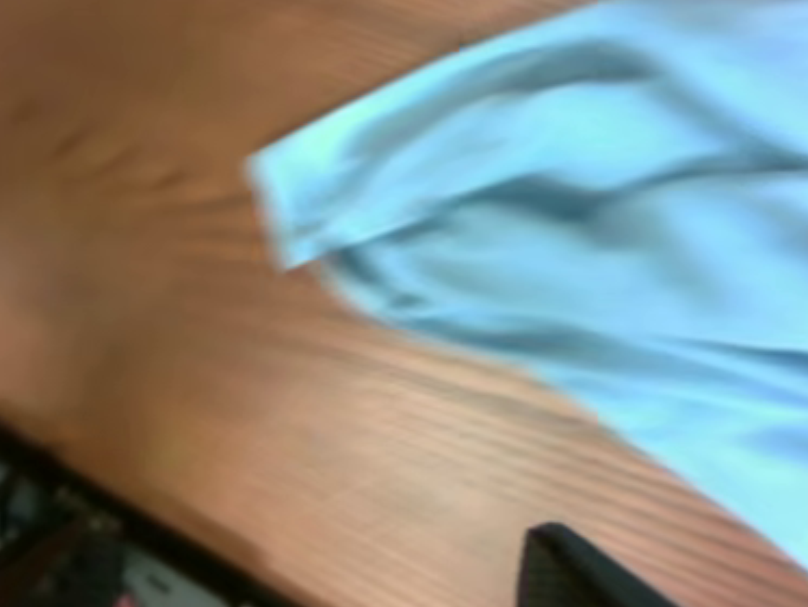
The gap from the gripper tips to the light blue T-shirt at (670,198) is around 20.3 centimeters.
